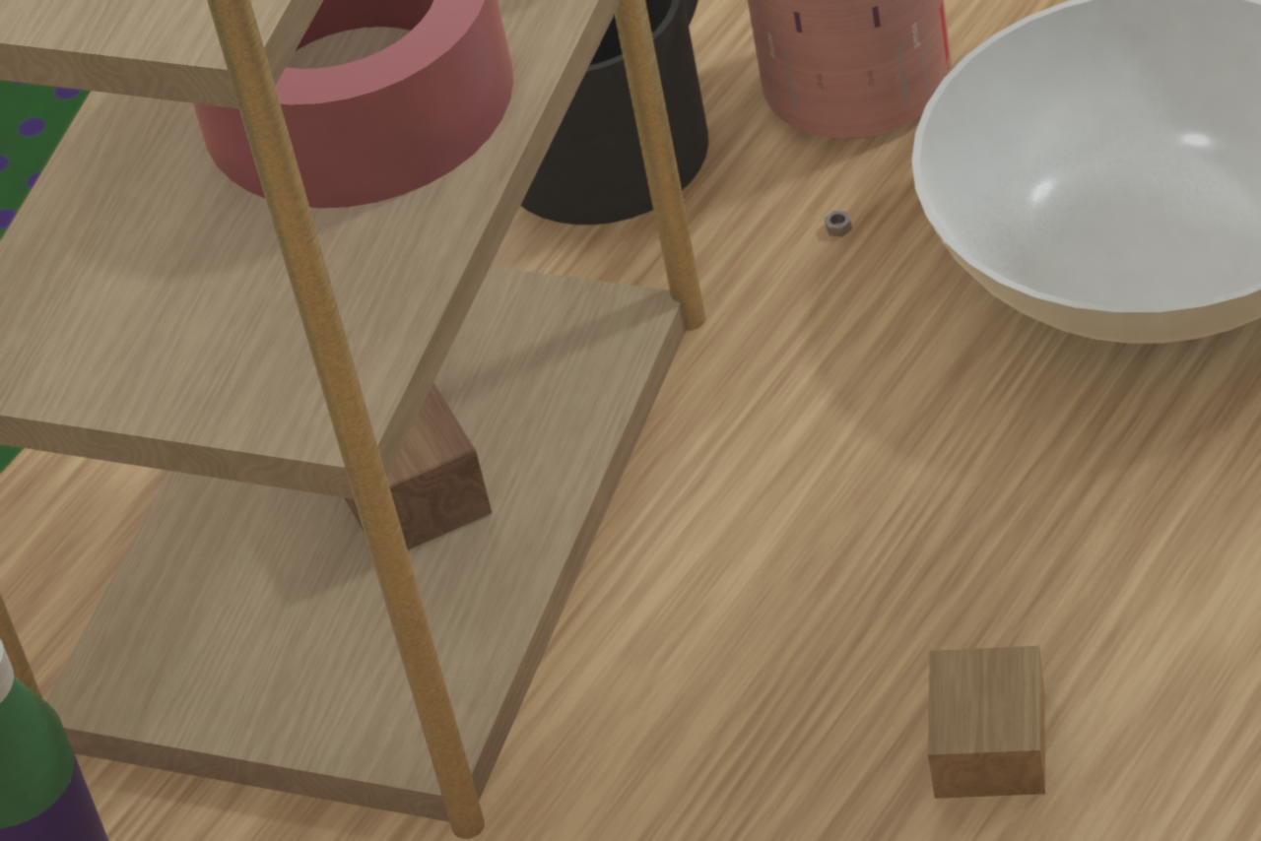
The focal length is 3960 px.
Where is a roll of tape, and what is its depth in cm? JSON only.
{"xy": [382, 102], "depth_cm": 132.9}
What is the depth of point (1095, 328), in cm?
146.8
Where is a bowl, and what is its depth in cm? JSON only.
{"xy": [1106, 166], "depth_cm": 157.9}
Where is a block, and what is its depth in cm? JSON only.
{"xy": [986, 722], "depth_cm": 137.0}
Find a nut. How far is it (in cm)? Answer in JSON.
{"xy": [837, 219], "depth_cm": 158.6}
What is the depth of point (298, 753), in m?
1.42
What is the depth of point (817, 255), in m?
1.58
